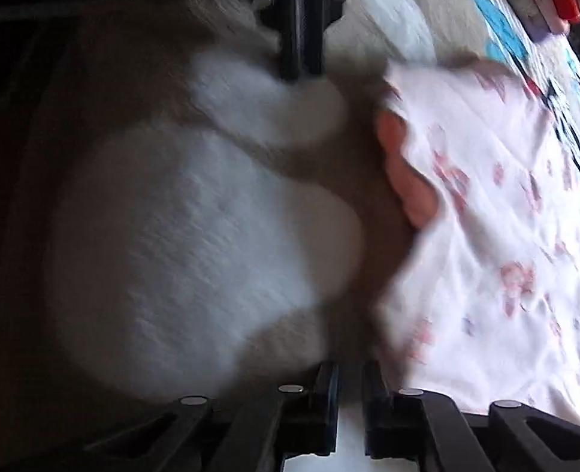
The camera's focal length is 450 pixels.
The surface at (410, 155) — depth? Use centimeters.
about 16.6 cm

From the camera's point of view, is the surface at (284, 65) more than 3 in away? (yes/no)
yes

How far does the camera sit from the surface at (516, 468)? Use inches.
about 2.5 in

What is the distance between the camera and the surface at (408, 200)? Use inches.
about 6.6 in

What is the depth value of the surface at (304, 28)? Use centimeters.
about 15.4 cm

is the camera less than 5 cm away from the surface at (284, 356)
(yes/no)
no

